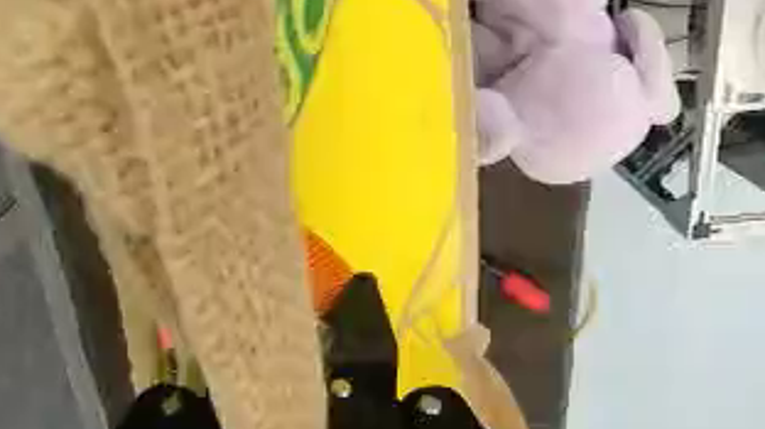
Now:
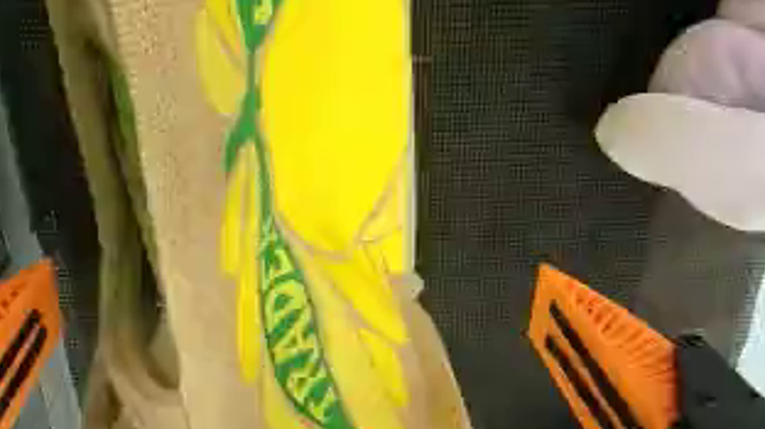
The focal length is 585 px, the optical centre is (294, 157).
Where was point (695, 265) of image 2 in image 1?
[523, 208]
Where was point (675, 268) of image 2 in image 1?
[507, 210]
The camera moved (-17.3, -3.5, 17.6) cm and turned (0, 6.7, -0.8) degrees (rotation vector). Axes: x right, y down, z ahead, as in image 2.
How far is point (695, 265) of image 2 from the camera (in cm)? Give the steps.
In image 1: (523, 208)
Lens distortion: small
Corrected for the turn = (523, 208) rotated by (0, -6.7, 0.8) degrees = (447, 209)
Parallax in x = 447 - 695 = -248 px
Pixels from centre = 447 - 294 = 153 px
Depth = (focal length · move right - pixels from centre · move ahead) / parallax = (585 · (-17.3) - 153 · 17.6) / (-248) = (-10120.5 - 2692.8) / (-248) = -12813.3 / (-248) = 51.7 cm
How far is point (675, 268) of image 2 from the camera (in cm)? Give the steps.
In image 1: (507, 210)
Lens distortion: small
Corrected for the turn = (507, 210) rotated by (0, -6.7, 0.8) degrees = (432, 211)
Parallax in x = 432 - 675 = -243 px
Pixels from centre = 432 - 294 = 138 px
Depth = (focal length · move right - pixels from centre · move ahead) / parallax = (585 · (-17.3) - 138 · 17.6) / (-243) = (-10120.5 - 2428.8) / (-243) = -12549.3 / (-243) = 51.6 cm
